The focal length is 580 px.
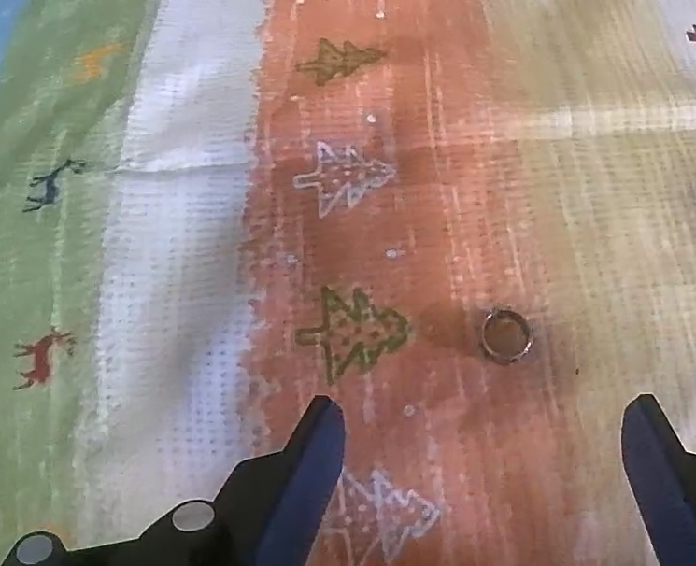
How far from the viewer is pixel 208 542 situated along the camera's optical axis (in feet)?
0.259

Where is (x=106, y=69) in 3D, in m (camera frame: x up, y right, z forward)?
(0.112, -0.138, 0.280)

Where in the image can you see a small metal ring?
(508, 333)

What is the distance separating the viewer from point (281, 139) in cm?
24.9

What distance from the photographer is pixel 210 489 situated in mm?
195

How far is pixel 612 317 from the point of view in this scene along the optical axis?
203 millimetres

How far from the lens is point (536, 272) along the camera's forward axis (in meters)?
0.214

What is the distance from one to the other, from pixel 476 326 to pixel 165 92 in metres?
0.188

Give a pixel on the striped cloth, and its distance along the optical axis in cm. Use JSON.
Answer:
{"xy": [564, 70], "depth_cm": 24.5}

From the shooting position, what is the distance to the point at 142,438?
20.5 cm

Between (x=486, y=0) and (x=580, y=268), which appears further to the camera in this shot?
(x=486, y=0)

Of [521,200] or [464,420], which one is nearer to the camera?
[464,420]

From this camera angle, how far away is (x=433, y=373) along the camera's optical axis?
0.205 meters

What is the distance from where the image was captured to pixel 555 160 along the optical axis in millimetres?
230

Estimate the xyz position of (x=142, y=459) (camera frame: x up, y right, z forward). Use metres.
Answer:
(-0.065, -0.081, 0.202)

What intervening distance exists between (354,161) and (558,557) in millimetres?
176

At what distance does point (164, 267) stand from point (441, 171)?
4.81 inches

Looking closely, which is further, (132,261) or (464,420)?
(132,261)

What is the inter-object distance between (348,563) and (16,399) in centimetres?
15.6
